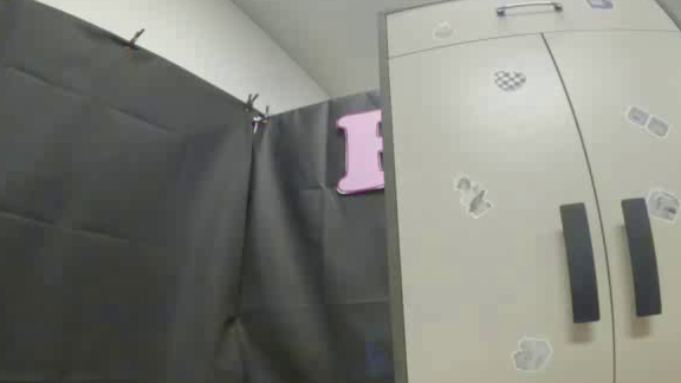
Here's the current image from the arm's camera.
measured distance the double-door shoe cabinet at (582, 267) to the point at (575, 24): 518 millimetres
depth order the point at (513, 160) vs the double-door shoe cabinet at (582, 267) - farther: the point at (513, 160)
the point at (433, 200) / the point at (513, 160) distance: 140 millimetres
closest between the point at (655, 190) and the point at (524, 10): the point at (655, 190)
the point at (484, 65) depth value: 608 millimetres
3D dist the point at (655, 190) to the point at (484, 65): 373 millimetres
camera-to-point at (575, 24) distance: 548 millimetres
camera-to-point at (433, 200) distance: 556 millimetres
